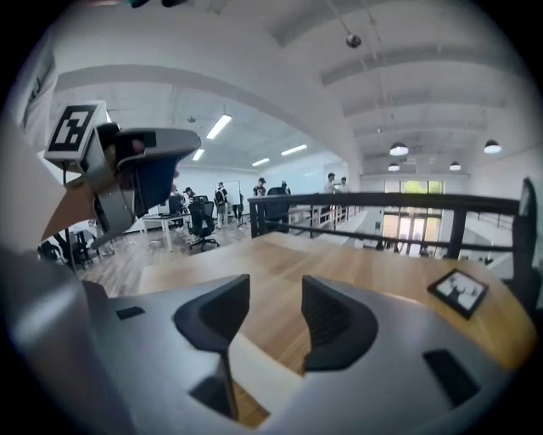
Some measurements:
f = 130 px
the spot at pixel column 228, row 124 camera depth: 3.67 metres.
larger camera distance the spot at pixel column 372, row 177 or the spot at pixel column 369, row 116: The spot at pixel column 372, row 177.
distance from camera to the spot at pixel column 305, row 240: 0.70 metres.
range to the spot at pixel column 295, row 288: 0.33 metres.
the spot at pixel column 256, row 104 to the spot at pixel column 369, row 116 dist: 4.16 metres.
the spot at pixel column 299, row 137 distance to camera: 4.92 metres.
the spot at pixel column 256, row 104 distance from viewpoint: 1.23 metres.
